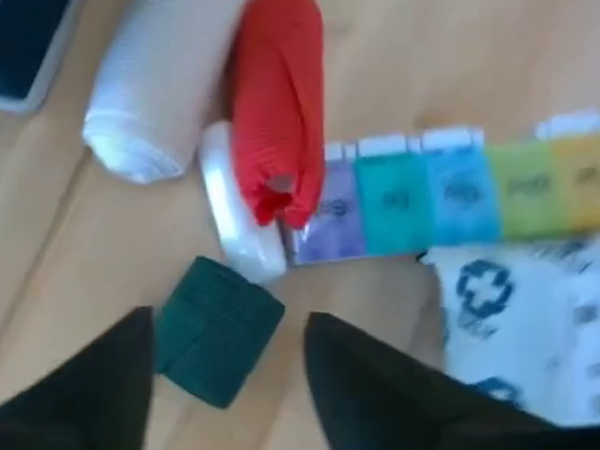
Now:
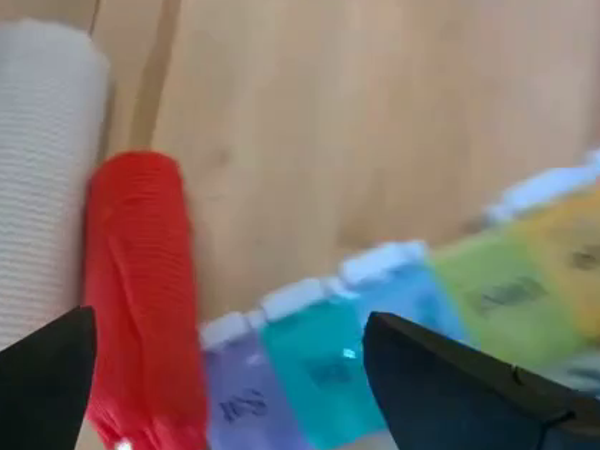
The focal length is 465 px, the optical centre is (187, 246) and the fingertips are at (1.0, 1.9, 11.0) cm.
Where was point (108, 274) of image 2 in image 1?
[273, 68]
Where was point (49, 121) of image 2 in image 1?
out of view
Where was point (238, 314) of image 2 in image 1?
[340, 144]
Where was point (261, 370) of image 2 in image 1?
[347, 187]
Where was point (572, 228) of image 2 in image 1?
[584, 157]
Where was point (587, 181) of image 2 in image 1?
out of view
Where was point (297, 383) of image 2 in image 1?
[371, 202]
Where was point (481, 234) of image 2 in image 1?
[525, 143]
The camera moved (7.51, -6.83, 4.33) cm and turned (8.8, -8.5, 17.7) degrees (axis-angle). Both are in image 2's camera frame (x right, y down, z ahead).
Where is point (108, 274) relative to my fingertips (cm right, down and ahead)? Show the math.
Match in image 1: (273, 68)
Lens distortion: small
Without the rotation = (273, 68) rotated by (-8.8, 8.5, -17.7) degrees = (292, 114)
Disparity in x = 292 − 108 = 184 px
Pixels from centre = 292 − 187 = 105 px
Depth = (focal length × move right − pixels from centre × move ahead) / disparity = (465 × 7.51 − 105 × 4.33) / 184 = (3492.15 − 454.65) / 184 = 3037.5 / 184 = 16.5 cm
Right of the camera = (x − centre x) × depth / focal length = (108 − 187) × 16.5 / 465 = -2.8 cm
Down from the camera = (y − centre y) × depth / focal length = (274 − 246) × 16.5 / 465 = 1.0 cm
From the fingertips = (right, down, depth) − fingertips = (-2.8, 1.0, 16.5) − (1.0, 1.9, 11.0) = (-3.8, -0.9, 5.5) cm
Between the fingers? no
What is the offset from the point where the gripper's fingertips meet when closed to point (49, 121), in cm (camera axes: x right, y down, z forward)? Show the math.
Match in image 1: out of view, so can't triangulate
Depth by eye ≈ 19.0 cm
Right of the camera = (x − centre x) × depth / focal length = (49 − 187) × 19.0 / 465 = -5.6 cm
Down from the camera = (y − centre y) × depth / focal length = (121 − 246) × 19.0 / 465 = -5.1 cm
From the fingertips = (right, down, depth) − fingertips = (-5.6, -5.1, 19.0) − (1.0, 1.9, 11.0) = (-6.6, -7.0, 8.0) cm
Between the fingers? no
